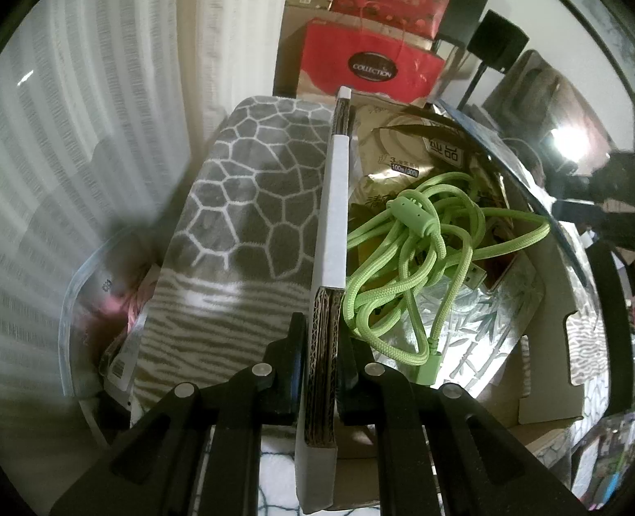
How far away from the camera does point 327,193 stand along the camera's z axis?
0.373ft

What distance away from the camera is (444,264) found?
115 millimetres

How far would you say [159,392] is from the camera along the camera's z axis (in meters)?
0.104

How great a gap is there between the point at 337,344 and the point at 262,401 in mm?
35

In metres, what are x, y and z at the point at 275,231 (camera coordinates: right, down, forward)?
(-0.027, -0.017, 0.164)

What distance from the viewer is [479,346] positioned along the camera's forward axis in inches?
5.02

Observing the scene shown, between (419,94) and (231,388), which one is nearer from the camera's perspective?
(231,388)

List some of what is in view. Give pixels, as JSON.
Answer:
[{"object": "clear plastic tub", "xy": [87, 304]}, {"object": "tangled green cable", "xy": [419, 255]}]

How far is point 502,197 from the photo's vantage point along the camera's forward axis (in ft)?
0.450

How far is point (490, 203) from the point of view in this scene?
136 millimetres

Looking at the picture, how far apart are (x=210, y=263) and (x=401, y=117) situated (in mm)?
159

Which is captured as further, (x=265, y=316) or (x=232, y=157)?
(x=232, y=157)

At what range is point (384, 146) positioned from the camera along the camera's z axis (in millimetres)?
139

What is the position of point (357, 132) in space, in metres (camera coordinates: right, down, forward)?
(0.025, -0.079, 0.143)

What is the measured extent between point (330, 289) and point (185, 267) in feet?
0.326

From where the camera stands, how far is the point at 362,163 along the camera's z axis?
0.134 m

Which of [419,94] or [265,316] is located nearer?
[265,316]

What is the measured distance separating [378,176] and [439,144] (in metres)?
0.059
